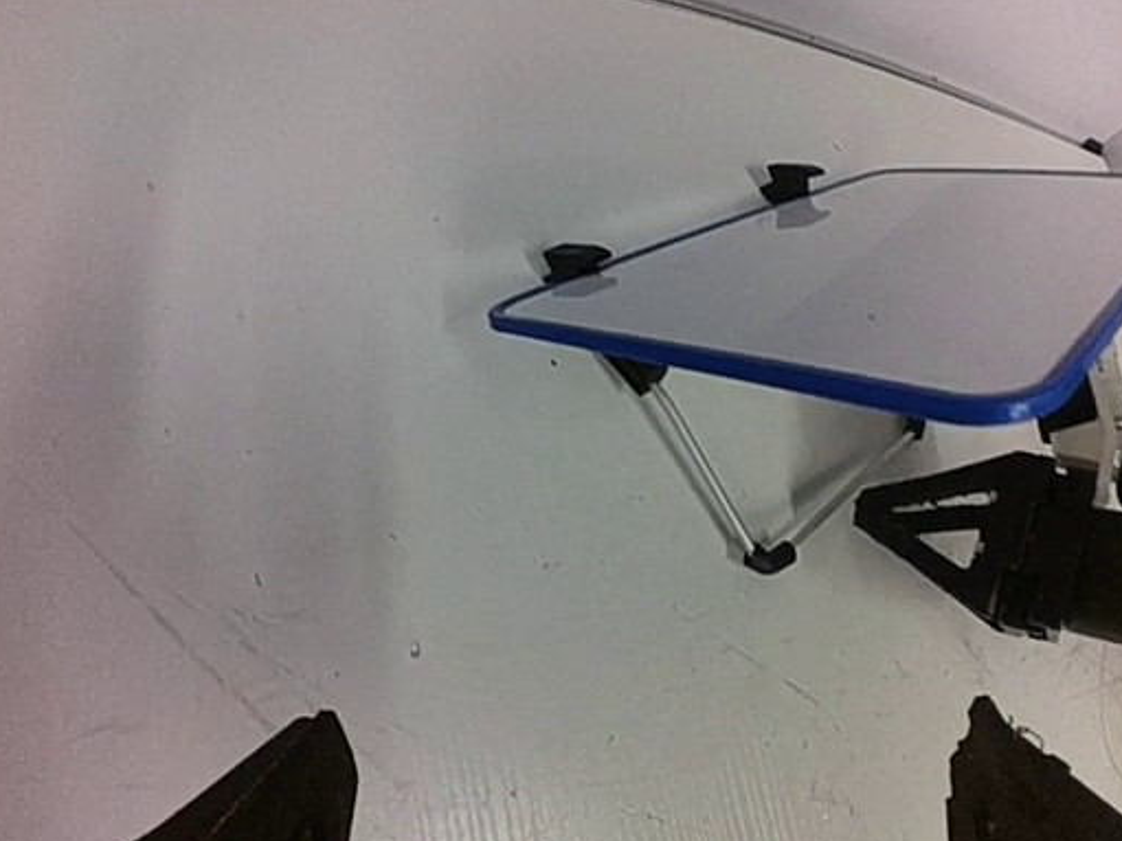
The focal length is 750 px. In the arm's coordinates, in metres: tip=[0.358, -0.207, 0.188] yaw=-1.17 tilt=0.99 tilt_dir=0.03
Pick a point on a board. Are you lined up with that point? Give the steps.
Board: pixel (894, 288)
Where the gripper would land if lowered vertically: (410, 726)
Offset right in the picture: about 0.102 m
Offset up in the picture: about 0.127 m
Picture right, in the arm's axes = (cos(yaw), sin(yaw)) = (cos(-1.17), sin(-1.17)) = (0.390, -0.921)
Picture up, in the arm's axes = (-sin(yaw), cos(yaw)) = (0.921, 0.390)
Move = offset right * picture right + offset up * picture up = 0.102 * (0.390, -0.921) + 0.127 * (0.921, 0.390) = (0.157, -0.044) m
New position = tip + move = (0.358, -0.207) + (0.157, -0.044) = (0.515, -0.251) m
Length of the move = sqrt(0.157^2 + (-0.044)^2) = 0.163 m
Lined up (within 0.02 m)? 0.163 >= 0.02, so no
